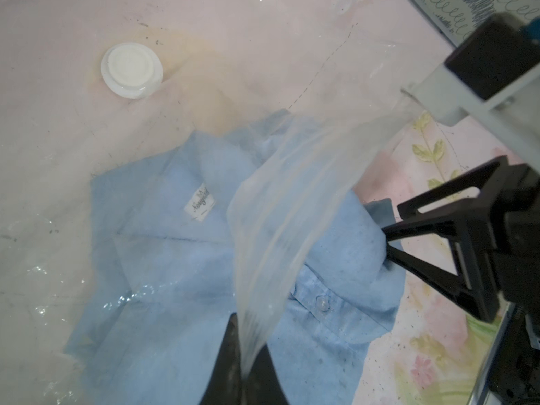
depth from camera for the point at (430,281)
I need it in inches. Tell me briefly. Answer: Roughly 6.7 inches from the viewpoint.
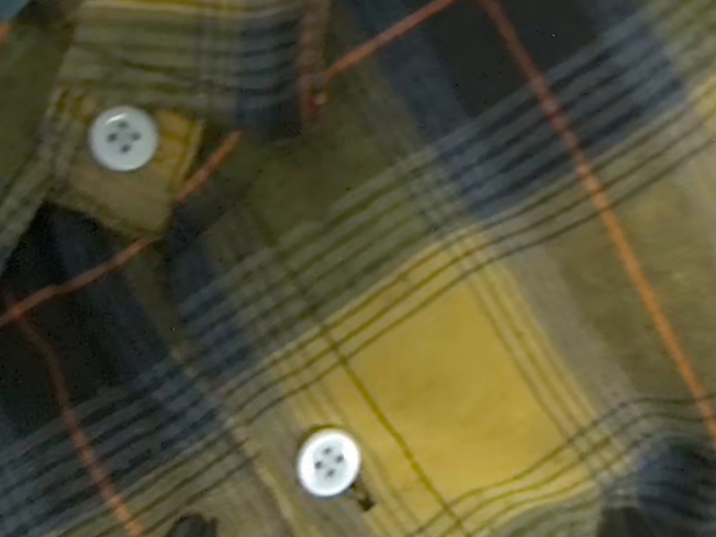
depth from camera for the point at (272,495)
I need it in inches. Tell me briefly. Answer: Roughly 6.2 inches from the viewpoint.
